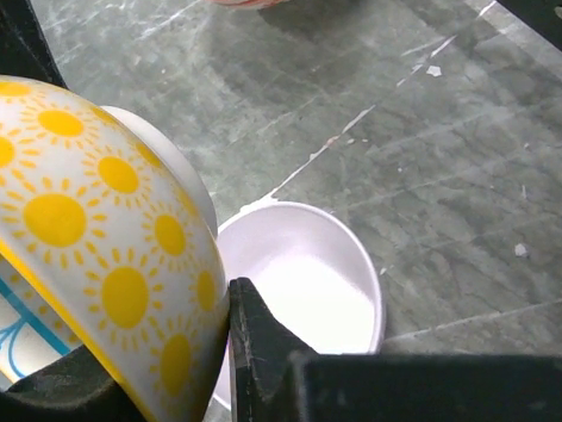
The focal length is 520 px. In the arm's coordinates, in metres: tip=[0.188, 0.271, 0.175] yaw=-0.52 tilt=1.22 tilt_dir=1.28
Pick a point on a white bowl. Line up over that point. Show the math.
White bowl: at (288, 248)
Where the gripper would land: (373, 328)
Offset right in the image ≈ -0.043 m
Offset up in the image ≈ 0.047 m
Image right, in the arm's axes = (cos(yaw), sin(yaw)) = (cos(-0.52), sin(-0.52)) = (0.868, -0.497)
Image up, in the arm's axes = (-sin(yaw), cos(yaw)) = (0.497, 0.868)
Move = offset right * image right + offset up * image up = -0.043 * (0.868, -0.497) + 0.047 * (0.497, 0.868) = (-0.014, 0.062) m
Target = tip + move = (0.188, 0.271) + (-0.014, 0.062) = (0.174, 0.333) m
Length of the move = sqrt((-0.014)^2 + 0.062^2) = 0.064 m
Lined up already (within 0.02 m)? 0.064 >= 0.02, so no
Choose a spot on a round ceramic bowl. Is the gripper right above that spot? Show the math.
Round ceramic bowl: at (36, 216)
Where the gripper would land: (373, 328)
Offset right in the image ≈ 0.022 m, after correcting for the viewing angle (in raw pixels, the point is left of the landing spot)
Offset up in the image ≈ -0.001 m
Image right, in the arm's axes = (cos(yaw), sin(yaw)) = (cos(-0.52), sin(-0.52)) = (0.868, -0.497)
Image up, in the arm's axes = (-sin(yaw), cos(yaw)) = (0.497, 0.868)
Move = offset right * image right + offset up * image up = 0.022 * (0.868, -0.497) + (-0.001) * (0.497, 0.868) = (0.019, -0.012) m
Target = tip + move = (0.188, 0.271) + (0.019, -0.012) = (0.207, 0.259) m
Length of the move = sqrt(0.019^2 + (-0.012)^2) = 0.022 m
Lined up (within 0.02 m)? 0.022 >= 0.02, so no
